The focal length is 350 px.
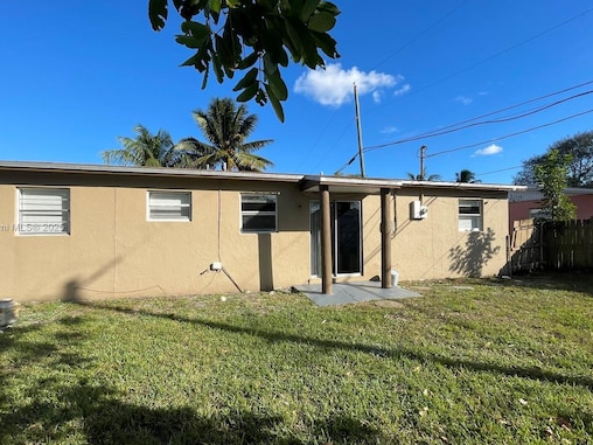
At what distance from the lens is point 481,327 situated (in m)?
5.30

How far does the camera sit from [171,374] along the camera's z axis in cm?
358

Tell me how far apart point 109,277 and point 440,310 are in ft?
22.5

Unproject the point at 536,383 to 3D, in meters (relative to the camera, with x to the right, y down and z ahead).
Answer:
(2.34, 1.58, 3.42)

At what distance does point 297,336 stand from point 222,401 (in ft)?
6.28

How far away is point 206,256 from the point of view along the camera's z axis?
8.12 metres

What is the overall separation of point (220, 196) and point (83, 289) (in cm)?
356

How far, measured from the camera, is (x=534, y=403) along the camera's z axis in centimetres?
305

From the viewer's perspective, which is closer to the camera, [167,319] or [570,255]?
[167,319]

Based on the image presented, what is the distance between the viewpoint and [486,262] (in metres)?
10.7

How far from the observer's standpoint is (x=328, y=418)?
9.13ft

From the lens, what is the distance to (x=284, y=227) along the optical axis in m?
8.71

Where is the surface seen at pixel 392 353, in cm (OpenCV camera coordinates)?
(116, 159, 419)

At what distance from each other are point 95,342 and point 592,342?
657 centimetres

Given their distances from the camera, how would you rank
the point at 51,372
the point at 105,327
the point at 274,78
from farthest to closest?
1. the point at 105,327
2. the point at 51,372
3. the point at 274,78

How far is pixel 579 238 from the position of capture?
10629 millimetres

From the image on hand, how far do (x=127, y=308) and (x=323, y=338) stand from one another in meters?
4.04

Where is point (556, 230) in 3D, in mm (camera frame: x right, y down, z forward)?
(8296, 267, 11276)

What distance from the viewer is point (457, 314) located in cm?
606

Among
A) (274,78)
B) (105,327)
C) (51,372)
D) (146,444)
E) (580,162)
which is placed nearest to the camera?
(274,78)

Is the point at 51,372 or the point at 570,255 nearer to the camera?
the point at 51,372

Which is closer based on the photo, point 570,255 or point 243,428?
point 243,428

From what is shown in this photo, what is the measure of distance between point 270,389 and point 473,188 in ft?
31.1
